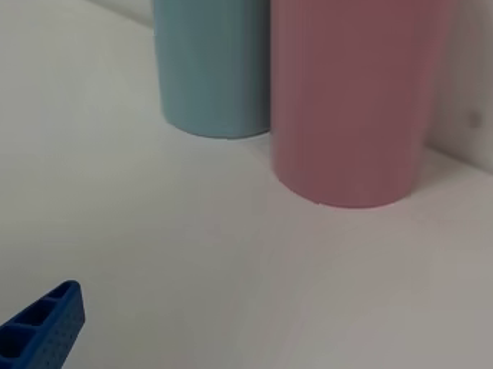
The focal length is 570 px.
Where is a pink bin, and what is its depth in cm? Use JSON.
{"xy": [360, 36], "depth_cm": 42.4}
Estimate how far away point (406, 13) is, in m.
0.42
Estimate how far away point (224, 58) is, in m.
0.55
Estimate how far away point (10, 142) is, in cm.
58.2
